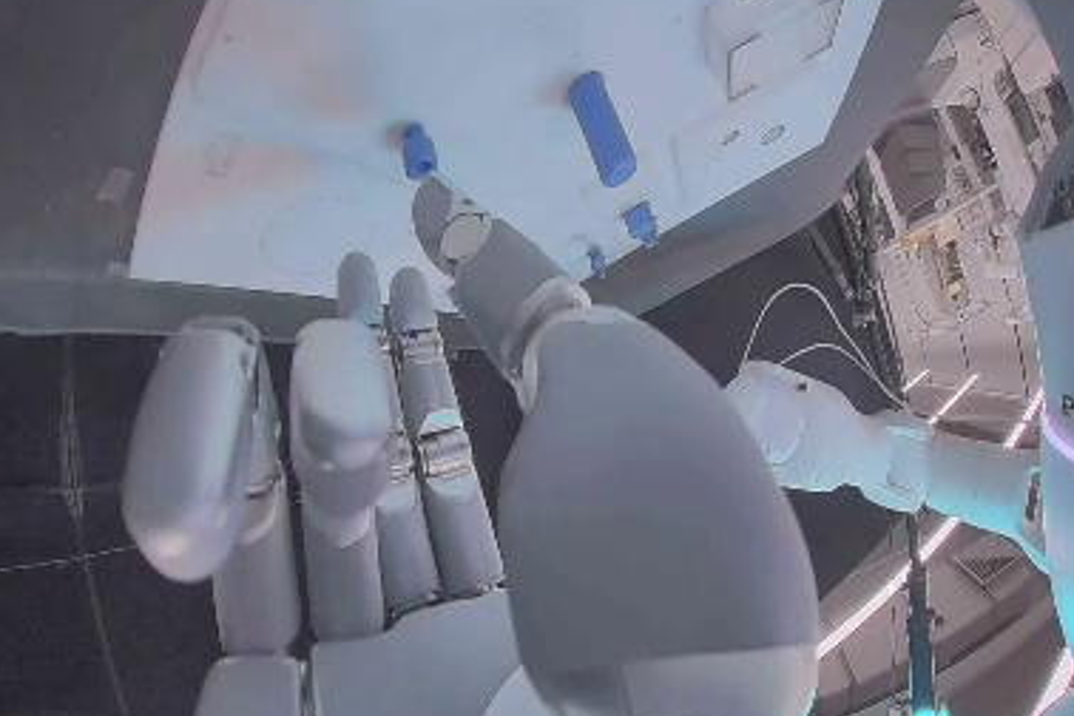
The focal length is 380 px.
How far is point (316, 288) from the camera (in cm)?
23.6
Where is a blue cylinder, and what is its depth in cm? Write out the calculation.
Pixel: (600, 126)
Endpoints: (582, 78), (624, 184)
Size in pixels = sqrt((624 - 582)**2 + (184 - 78)**2) = 114 px
Actual size ~ 4.2 cm
Depth = focal length * actual size / size in pixels = 380 * 4.2 / 114 = 14.0 cm
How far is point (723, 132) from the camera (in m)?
0.220
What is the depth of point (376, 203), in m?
0.185
